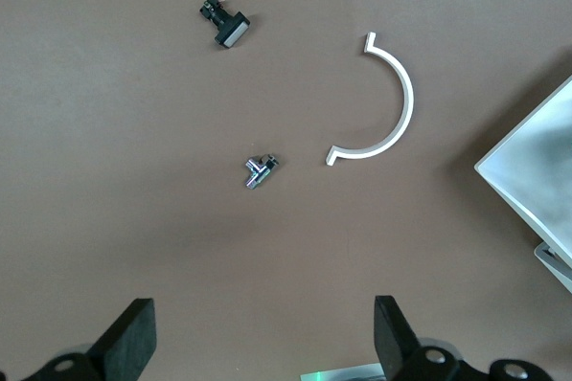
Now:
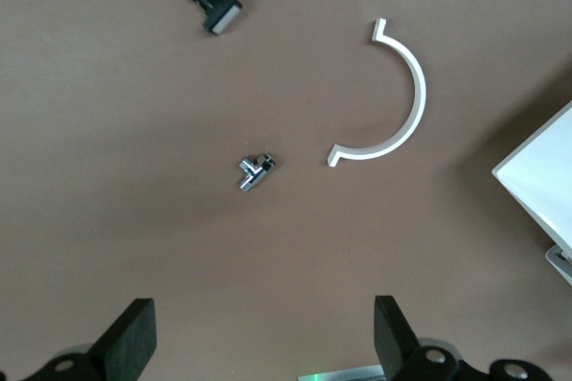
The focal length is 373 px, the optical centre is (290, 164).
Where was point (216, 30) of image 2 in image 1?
[226, 43]
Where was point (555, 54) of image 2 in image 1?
[529, 63]
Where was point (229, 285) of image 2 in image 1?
[235, 280]
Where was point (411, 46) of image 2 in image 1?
[399, 56]
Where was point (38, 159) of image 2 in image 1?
[66, 159]
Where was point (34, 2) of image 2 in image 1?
[72, 21]
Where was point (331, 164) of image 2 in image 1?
[329, 163]
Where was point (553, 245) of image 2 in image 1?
[540, 242]
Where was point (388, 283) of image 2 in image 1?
[388, 282]
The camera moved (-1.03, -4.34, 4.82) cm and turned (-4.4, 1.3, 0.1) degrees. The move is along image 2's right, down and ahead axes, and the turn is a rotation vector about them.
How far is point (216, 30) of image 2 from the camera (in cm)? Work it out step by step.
Same point in image 1: (226, 43)
Lens distortion: small
Corrected for the turn = (226, 43) rotated by (4.4, -1.3, -0.1) degrees = (215, 10)
Disparity in y = 10 − 30 = -20 px
Pixels from centre = 10 − 164 = -154 px
Depth = (focal length × move down − pixels from centre × move ahead) ÷ disparity = (373 × (-4.34) − (-154) × 4.82) ÷ (-20) = (-1618.82 − (-742.28)) ÷ (-20) = -876.54 ÷ (-20) = 43.8 cm
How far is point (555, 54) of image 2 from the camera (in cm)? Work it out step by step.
Same point in image 1: (529, 63)
Lens distortion: small
Corrected for the turn = (529, 63) rotated by (4.4, -1.3, -0.1) degrees = (523, 33)
Disparity in x = 523 − 555 = -32 px
Pixels from centre = 523 − 290 = 233 px
Depth = (focal length × move right − pixels from centre × move ahead) ÷ disparity = (373 × (-1.03) − 233 × 4.82) ÷ (-32) = (-384.19 − 1123.06) ÷ (-32) = -1507.25 ÷ (-32) = 47.1 cm
